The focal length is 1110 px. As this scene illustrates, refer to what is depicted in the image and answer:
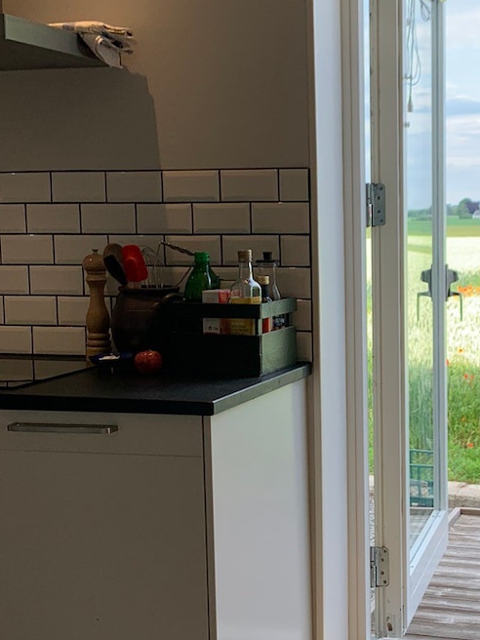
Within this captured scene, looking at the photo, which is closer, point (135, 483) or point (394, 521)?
point (135, 483)

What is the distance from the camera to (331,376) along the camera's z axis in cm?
288

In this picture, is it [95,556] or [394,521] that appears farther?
[394,521]

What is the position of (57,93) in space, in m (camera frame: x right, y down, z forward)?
(-0.47, -0.59, 2.99)

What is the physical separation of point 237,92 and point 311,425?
86 centimetres

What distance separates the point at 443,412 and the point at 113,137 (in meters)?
1.54

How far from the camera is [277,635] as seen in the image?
2.61m

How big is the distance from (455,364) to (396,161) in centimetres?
163

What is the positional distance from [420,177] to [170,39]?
3.16ft

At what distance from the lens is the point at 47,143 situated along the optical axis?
3.02 m

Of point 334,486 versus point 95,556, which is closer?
point 95,556

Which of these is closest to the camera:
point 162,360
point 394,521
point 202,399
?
point 202,399

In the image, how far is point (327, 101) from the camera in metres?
2.82

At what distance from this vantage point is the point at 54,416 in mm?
2369

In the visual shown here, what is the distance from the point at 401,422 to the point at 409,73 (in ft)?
3.33

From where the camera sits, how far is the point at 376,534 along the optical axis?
3176mm

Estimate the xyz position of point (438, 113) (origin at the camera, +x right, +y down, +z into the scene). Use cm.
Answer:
(67, -69, 371)

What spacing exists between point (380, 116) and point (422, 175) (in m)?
0.40

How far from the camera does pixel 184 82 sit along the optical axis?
9.42 ft

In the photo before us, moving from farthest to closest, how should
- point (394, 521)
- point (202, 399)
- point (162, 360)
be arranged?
1. point (394, 521)
2. point (162, 360)
3. point (202, 399)

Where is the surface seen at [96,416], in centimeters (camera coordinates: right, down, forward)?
(-29, 20, 233)

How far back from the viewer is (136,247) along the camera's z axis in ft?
9.28

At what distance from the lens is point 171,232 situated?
2914 millimetres
